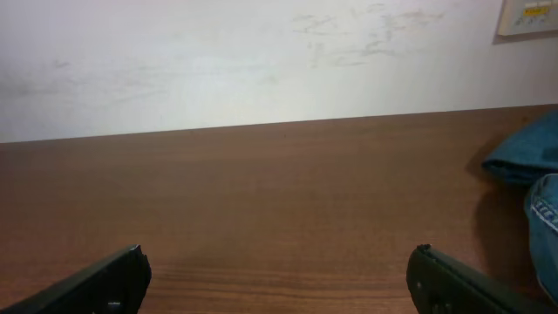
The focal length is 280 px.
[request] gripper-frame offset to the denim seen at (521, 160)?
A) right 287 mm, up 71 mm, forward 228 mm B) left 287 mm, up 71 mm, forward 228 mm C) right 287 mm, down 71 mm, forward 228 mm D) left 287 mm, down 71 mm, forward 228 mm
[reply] C)
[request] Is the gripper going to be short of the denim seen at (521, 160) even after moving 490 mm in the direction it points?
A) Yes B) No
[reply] B)
